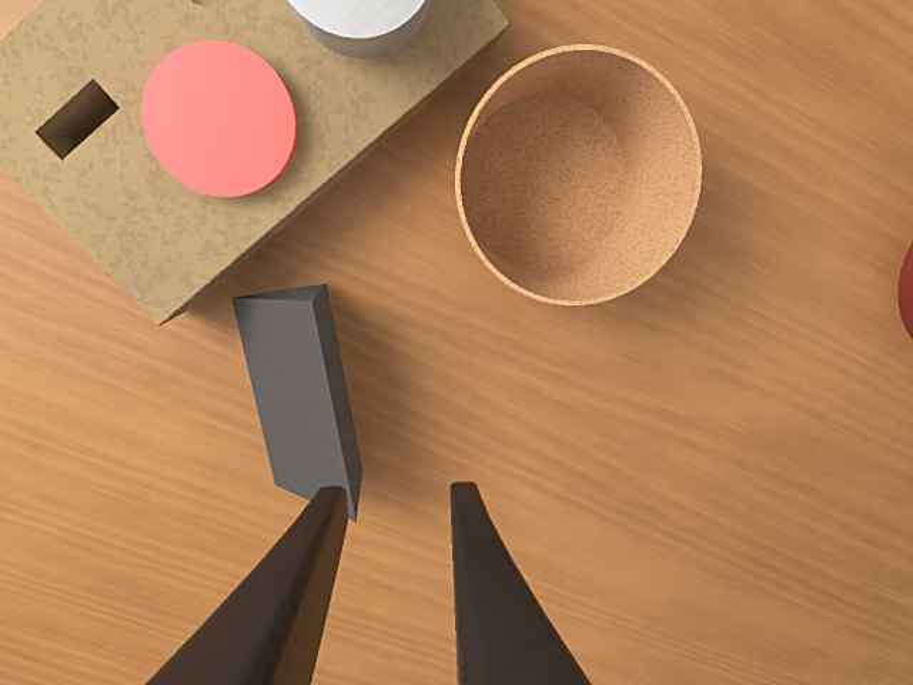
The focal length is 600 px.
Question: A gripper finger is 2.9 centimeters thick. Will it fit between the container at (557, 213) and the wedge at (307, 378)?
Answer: Yes.

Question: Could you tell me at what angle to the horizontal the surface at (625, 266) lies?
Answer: Around 85°.

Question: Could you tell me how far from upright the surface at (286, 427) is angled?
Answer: Around 41°.

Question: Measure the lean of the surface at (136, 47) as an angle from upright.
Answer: Around 90°.

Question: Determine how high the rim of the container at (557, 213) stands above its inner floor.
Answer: Around 5.6 centimeters.

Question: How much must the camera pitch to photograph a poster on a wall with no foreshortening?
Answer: Around 75°.

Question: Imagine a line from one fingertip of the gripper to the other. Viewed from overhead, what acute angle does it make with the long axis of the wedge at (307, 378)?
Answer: Around 83°.

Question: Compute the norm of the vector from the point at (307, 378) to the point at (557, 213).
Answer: Around 13.2 centimeters.

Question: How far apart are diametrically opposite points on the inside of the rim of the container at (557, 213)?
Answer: Around 8.7 centimeters.

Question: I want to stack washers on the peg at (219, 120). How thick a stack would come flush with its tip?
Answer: Around 0.7 centimeters.

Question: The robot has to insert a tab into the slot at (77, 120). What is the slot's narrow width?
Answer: Around 1.3 centimeters.

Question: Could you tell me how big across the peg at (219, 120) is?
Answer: Around 5.4 centimeters.

